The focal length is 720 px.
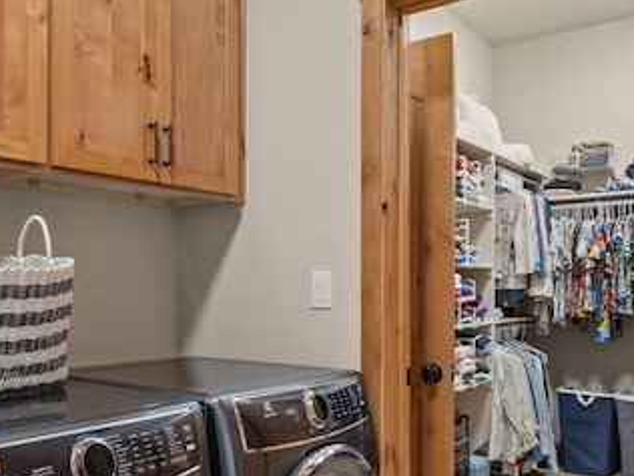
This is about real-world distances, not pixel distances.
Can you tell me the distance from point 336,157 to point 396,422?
2.57ft

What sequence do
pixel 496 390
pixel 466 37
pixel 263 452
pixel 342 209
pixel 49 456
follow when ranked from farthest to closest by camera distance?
pixel 466 37, pixel 496 390, pixel 342 209, pixel 263 452, pixel 49 456

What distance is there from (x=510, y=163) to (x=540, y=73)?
1306 millimetres

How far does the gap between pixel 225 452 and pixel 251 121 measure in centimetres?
119

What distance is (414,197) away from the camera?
2424mm

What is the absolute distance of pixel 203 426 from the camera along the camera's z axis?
1.44m

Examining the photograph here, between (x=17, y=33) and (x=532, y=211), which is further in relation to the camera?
(x=532, y=211)

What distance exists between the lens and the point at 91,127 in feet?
5.94

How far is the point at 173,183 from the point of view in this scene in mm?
2050

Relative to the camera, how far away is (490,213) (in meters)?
4.09

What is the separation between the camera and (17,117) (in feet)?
5.32

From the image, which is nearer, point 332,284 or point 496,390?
point 332,284

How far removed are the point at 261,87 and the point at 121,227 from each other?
0.64m

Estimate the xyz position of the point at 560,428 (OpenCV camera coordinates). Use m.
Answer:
(1.53, 1.23, 4.80)

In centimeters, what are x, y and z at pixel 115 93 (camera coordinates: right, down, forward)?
(-54, -38, 189)

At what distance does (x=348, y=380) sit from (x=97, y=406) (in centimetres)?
80

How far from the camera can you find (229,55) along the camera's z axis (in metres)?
2.30

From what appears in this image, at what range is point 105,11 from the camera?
6.13 ft

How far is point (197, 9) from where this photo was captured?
2.19 metres

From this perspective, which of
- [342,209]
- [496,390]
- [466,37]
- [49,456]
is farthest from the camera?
[466,37]

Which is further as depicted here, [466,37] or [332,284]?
[466,37]

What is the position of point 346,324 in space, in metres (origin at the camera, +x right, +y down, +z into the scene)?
(0.08, 0.25, 2.12)

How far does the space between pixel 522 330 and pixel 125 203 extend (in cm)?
351
